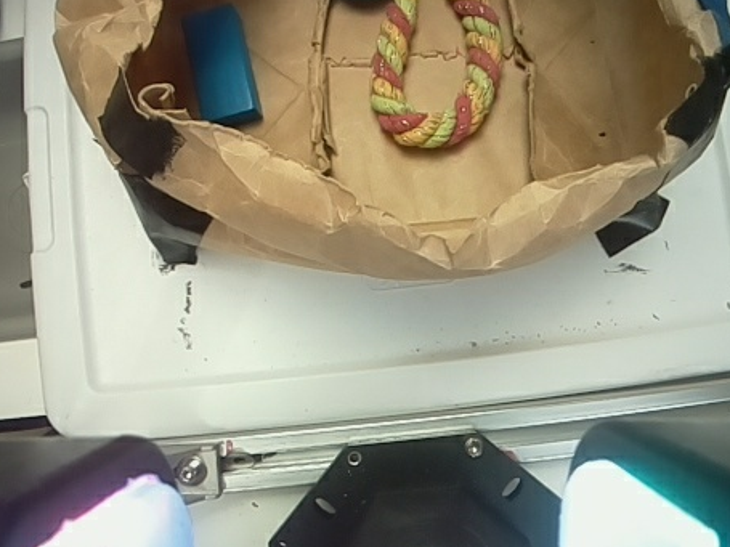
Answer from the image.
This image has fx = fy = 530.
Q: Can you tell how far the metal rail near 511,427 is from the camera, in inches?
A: That's 10.9 in.
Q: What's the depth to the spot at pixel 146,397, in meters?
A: About 0.282 m from the camera.
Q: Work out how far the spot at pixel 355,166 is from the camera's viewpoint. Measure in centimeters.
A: That's 28.2 cm.
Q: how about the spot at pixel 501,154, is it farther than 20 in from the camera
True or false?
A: False.
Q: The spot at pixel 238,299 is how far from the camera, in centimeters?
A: Roughly 28.6 cm from the viewpoint.
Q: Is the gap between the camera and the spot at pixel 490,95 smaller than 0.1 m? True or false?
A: False.
